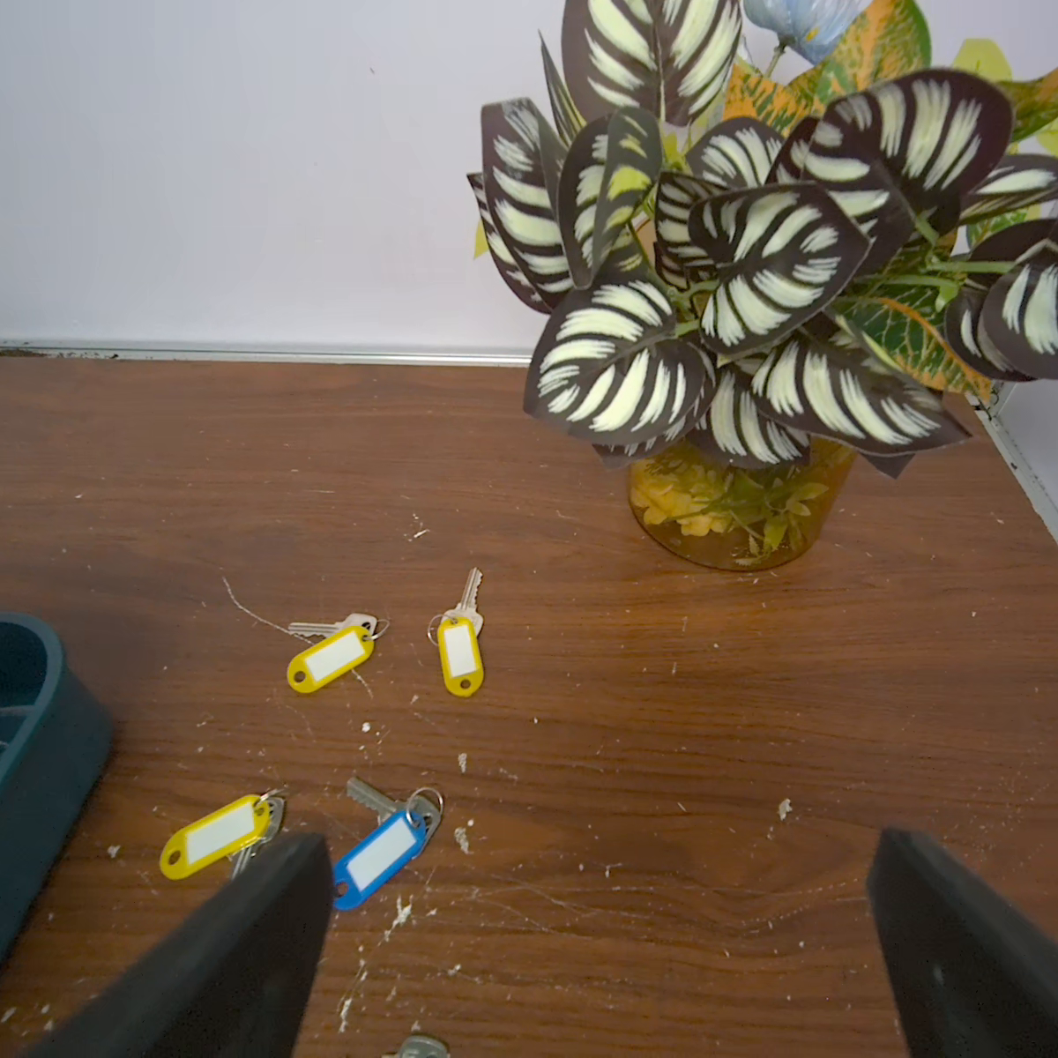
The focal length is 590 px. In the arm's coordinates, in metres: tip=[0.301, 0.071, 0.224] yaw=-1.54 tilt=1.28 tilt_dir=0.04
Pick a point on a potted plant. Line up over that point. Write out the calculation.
Potted plant: at (803, 275)
Going straight down, the gripper lands: below the picture
Gap right in the picture ≈ 0.059 m
Gap up in the picture ≈ 0.140 m
Picture right, in the arm's axes = (cos(yaw), sin(yaw)) = (cos(-1.54), sin(-1.54)) = (0.031, -1.000)
Picture up, in the arm's axes = (-sin(yaw), cos(yaw)) = (1.000, 0.031)
Move = gap right × picture right + gap up × picture up = 0.059 × (0.031, -1.000) + 0.140 × (1.000, 0.031) = (0.142, -0.055) m
New position = tip + move = (0.301, 0.071) + (0.142, -0.055) = (0.443, 0.016) m
Length of the move = √(0.142² + (-0.055)²) = 0.152 m
Lined up before the move (within 0.02 m)? 0.152 ≥ 0.02, so no
